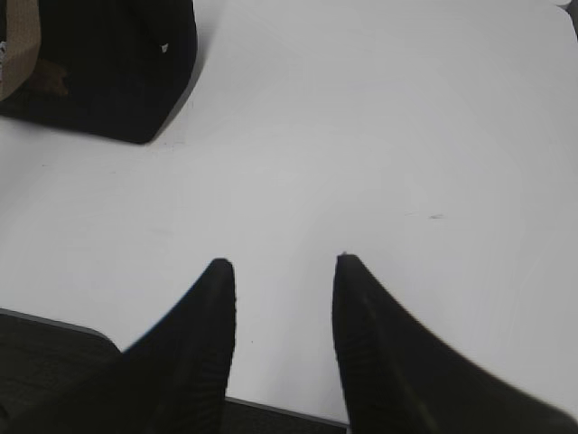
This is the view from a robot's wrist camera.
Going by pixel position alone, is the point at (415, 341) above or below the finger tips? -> below
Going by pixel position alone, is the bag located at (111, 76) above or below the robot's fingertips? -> above
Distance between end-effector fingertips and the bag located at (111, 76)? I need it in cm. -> 31.2
